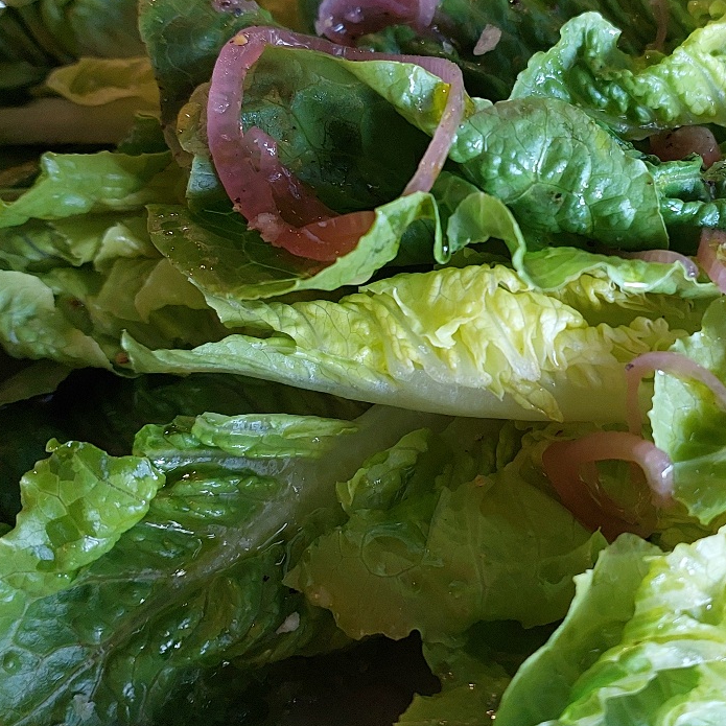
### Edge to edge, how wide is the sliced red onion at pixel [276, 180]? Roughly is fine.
4 cm

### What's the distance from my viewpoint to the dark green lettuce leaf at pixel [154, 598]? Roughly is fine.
21 cm

